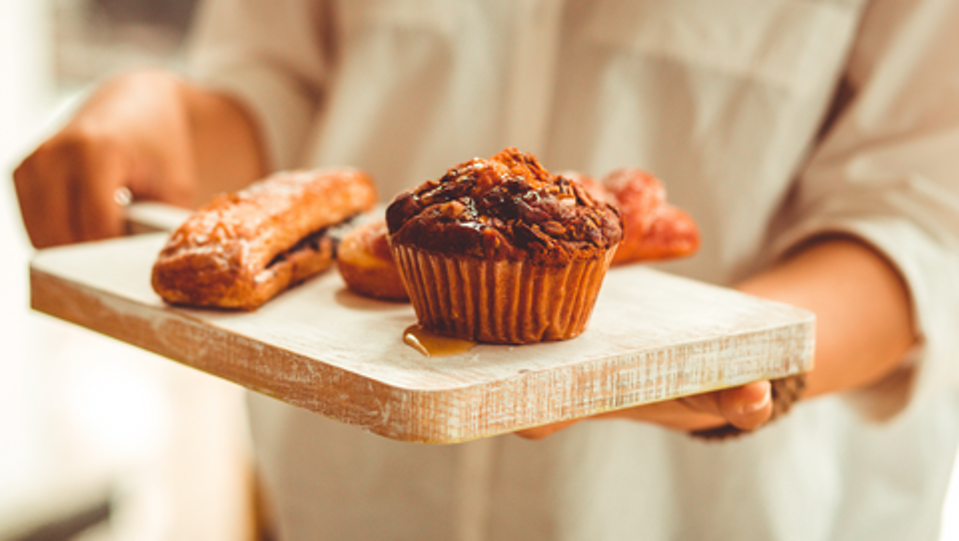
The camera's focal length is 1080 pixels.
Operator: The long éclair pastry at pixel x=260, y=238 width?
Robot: approximately 1.6 inches
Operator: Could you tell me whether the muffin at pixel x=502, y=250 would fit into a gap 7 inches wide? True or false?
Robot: true
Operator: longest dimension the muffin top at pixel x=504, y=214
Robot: approximately 3.1 inches
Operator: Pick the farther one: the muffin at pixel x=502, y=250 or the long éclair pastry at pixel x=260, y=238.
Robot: the long éclair pastry
